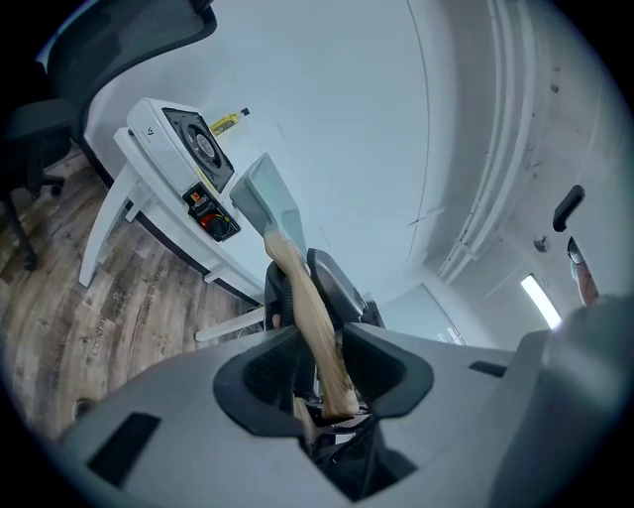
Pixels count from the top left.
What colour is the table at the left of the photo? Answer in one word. White
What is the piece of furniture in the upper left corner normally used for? Sitting on
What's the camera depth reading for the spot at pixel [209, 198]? ~0.250m
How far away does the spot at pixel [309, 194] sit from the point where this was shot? ~0.970m
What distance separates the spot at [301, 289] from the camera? ~0.108m
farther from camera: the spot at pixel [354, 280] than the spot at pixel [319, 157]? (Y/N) Y
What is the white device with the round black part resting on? The white device is on the table.
